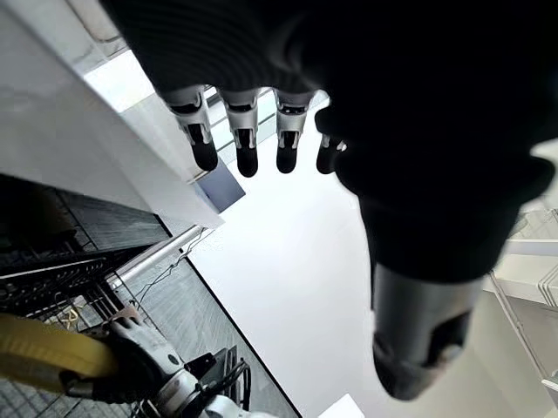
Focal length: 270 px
The surface at column 183, row 99 is at a depth of 109 mm.
The picture puts the surface at column 37, row 76 at a depth of 82 mm.
The camera is separated from the surface at column 382, row 266 by 87 mm.
The distance from the surface at column 37, row 76 to the surface at column 382, row 266 is 122 mm.
In this image, the depth of the surface at column 287, row 81 is roughly 87 mm.
The surface at column 488, row 261 lies at roughly 75 mm from the camera.
The actual distance between the surface at column 192, row 20 and the surface at column 287, row 81 is close to 31 mm.
